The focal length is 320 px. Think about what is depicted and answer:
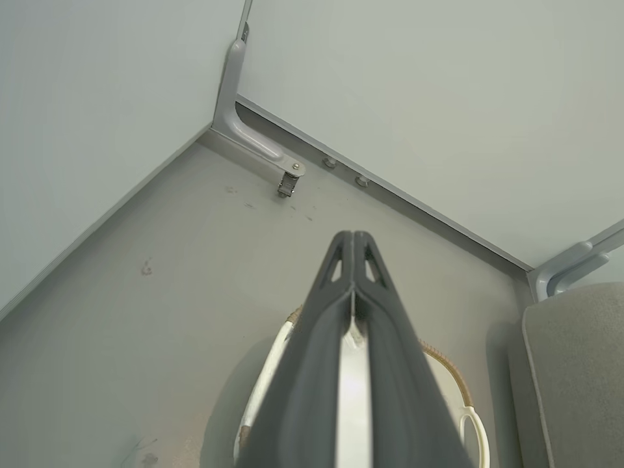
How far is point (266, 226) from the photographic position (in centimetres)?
66.3

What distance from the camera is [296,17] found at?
23.03 inches

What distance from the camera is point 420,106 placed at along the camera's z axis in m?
0.63

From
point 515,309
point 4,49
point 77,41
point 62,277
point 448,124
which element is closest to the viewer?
point 4,49

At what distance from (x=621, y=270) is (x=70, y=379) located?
3.963 feet

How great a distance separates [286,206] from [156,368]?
0.39 m

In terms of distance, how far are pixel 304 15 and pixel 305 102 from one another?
169 millimetres

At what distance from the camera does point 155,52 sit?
36.0 centimetres

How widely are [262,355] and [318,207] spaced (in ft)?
1.19

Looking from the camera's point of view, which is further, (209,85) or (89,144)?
(209,85)

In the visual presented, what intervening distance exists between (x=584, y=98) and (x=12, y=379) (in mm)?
985

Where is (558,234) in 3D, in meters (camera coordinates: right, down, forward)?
(0.637, 0.002, 0.749)

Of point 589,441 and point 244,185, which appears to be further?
point 244,185

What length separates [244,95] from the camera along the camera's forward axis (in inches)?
28.77

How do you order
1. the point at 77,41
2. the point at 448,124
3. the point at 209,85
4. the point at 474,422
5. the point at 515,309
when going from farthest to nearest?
the point at 515,309, the point at 448,124, the point at 209,85, the point at 474,422, the point at 77,41

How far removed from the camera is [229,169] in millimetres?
709

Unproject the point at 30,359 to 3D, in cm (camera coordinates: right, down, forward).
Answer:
(-34.6, 15.5, 40.8)

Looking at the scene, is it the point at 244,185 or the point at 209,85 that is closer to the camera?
the point at 209,85

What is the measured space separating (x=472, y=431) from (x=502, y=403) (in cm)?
31.8

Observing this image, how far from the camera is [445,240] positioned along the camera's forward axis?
0.89m

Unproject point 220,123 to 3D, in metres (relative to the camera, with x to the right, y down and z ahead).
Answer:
(-0.180, -0.220, 0.636)

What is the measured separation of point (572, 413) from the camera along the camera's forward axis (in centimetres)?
46.4

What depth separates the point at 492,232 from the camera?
2.635 feet
